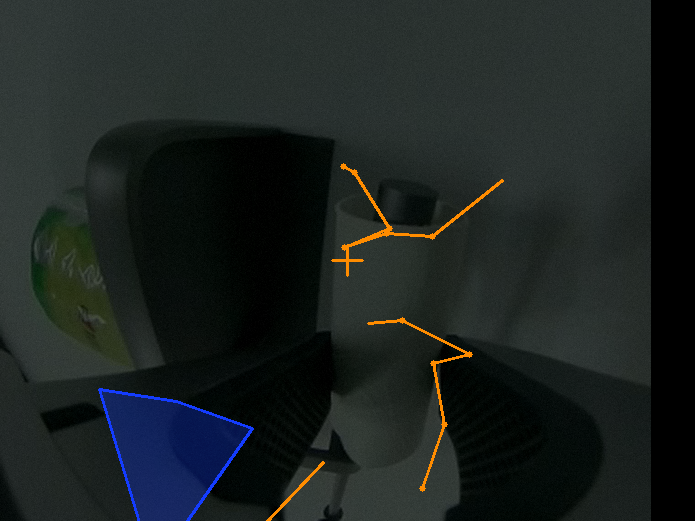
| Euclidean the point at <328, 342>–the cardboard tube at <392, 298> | 4 centimetres |
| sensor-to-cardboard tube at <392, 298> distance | 7 centimetres |
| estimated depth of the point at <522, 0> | 7 centimetres |
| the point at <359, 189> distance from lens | 14 centimetres |
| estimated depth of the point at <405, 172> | 13 centimetres |
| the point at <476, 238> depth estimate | 13 centimetres |
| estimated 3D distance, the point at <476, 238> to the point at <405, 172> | 5 centimetres |
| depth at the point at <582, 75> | 7 centimetres |
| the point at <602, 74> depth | 7 centimetres |
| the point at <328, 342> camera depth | 10 centimetres |
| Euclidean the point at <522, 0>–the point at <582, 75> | 5 centimetres |
